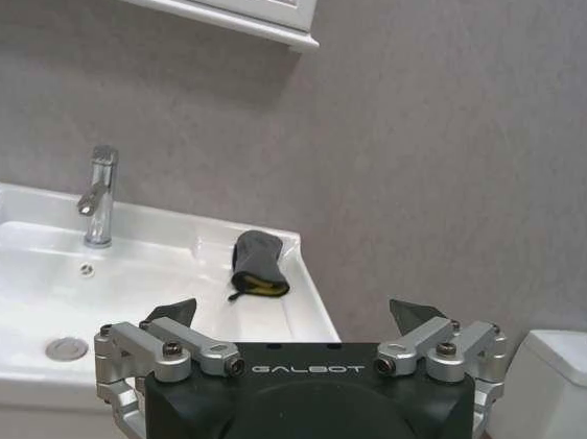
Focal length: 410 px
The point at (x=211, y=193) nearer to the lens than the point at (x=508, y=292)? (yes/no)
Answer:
yes
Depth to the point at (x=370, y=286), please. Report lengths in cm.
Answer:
Its depth is about 98.6 centimetres.
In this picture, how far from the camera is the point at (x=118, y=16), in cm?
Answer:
Estimated at 69.6 centimetres.
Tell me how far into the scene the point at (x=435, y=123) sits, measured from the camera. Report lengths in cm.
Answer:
87.2 centimetres.
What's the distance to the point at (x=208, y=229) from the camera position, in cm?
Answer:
Roughly 83.7 centimetres.
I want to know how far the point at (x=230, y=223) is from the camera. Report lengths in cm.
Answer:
Depth: 86.1 centimetres.
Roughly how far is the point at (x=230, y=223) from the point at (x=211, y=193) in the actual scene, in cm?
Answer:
Somewhere around 7.6 centimetres.
